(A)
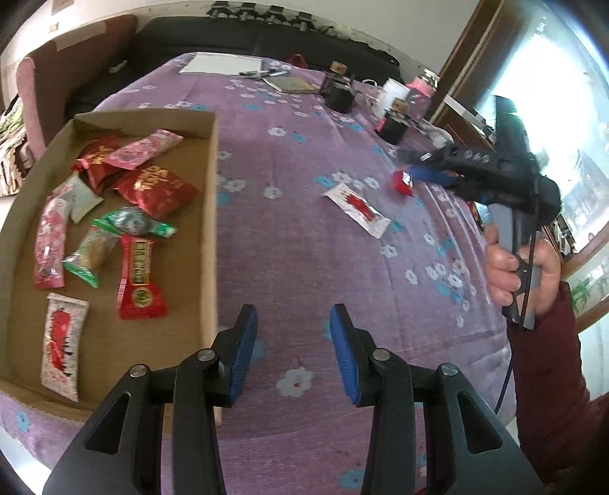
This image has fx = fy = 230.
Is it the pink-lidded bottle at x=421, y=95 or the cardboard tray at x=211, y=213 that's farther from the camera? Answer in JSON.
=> {"result": "pink-lidded bottle"}
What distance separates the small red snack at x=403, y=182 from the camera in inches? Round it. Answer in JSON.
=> {"result_in": 12}
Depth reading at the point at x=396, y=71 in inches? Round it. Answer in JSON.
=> {"result_in": 47}
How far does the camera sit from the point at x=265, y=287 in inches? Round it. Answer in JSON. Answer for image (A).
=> {"result_in": 7}
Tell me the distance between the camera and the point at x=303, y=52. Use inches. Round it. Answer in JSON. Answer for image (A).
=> {"result_in": 42}
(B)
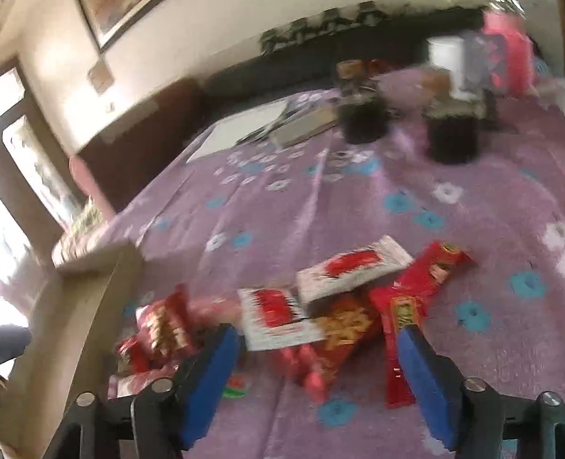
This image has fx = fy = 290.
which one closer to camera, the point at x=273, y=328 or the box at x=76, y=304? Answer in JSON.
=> {"result": "point at x=273, y=328"}
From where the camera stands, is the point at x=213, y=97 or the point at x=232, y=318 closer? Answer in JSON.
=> {"result": "point at x=232, y=318"}
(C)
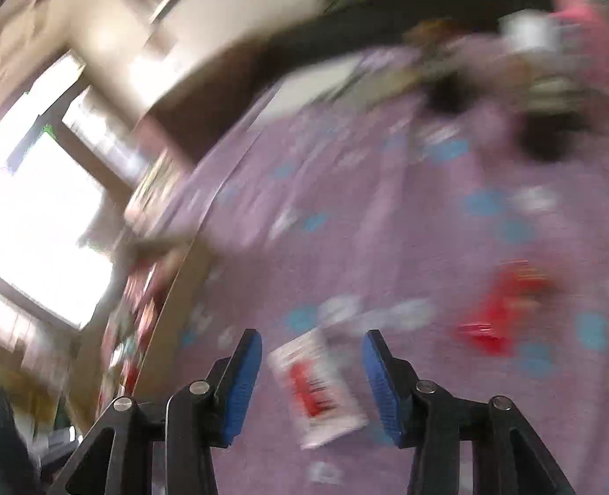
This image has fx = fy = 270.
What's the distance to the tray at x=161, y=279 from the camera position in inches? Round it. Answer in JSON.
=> {"result_in": 12}
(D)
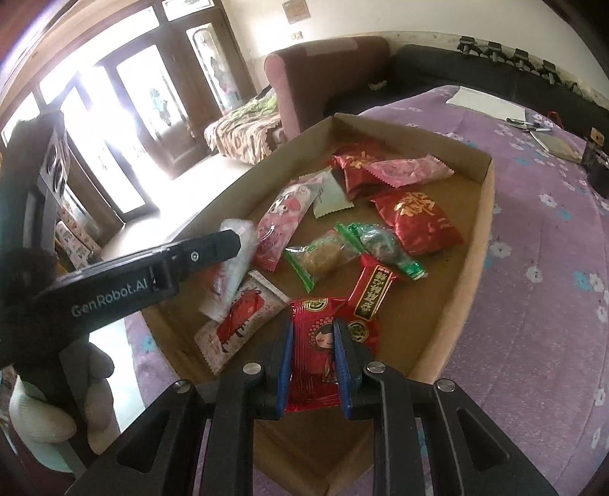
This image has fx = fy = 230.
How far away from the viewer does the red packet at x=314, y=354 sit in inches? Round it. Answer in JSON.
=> {"result_in": 4}
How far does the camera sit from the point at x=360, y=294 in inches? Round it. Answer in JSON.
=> {"result_in": 5}
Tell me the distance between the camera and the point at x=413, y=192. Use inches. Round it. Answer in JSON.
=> {"result_in": 7}
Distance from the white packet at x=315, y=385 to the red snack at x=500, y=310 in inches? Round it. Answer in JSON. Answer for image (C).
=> {"result_in": 5}
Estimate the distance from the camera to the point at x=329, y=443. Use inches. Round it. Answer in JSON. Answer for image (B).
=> {"result_in": 5}
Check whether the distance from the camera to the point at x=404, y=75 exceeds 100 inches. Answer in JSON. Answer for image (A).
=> {"result": false}
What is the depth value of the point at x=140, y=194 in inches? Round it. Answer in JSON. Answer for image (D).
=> {"result_in": 77}
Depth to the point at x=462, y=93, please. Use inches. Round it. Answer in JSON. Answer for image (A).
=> {"result_in": 38}
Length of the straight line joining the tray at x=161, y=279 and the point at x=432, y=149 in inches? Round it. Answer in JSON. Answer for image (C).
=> {"result_in": 13}
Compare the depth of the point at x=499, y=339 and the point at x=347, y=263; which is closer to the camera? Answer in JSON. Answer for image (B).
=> {"result": "point at x=499, y=339"}
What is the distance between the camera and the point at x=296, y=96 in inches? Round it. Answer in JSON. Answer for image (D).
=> {"result_in": 41}
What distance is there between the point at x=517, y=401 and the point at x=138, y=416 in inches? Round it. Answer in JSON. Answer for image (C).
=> {"result_in": 7}
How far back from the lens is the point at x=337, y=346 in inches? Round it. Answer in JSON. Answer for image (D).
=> {"result_in": 4}
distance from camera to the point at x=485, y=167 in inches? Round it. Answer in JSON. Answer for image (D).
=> {"result_in": 7}
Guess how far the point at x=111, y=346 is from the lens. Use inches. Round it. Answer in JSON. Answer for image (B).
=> {"result_in": 9}
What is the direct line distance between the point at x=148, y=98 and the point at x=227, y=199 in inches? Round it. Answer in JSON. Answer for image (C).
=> {"result_in": 121}
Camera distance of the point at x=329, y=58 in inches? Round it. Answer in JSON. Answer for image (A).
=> {"result_in": 43}
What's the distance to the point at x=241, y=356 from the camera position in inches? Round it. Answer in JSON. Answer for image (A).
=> {"result_in": 3}
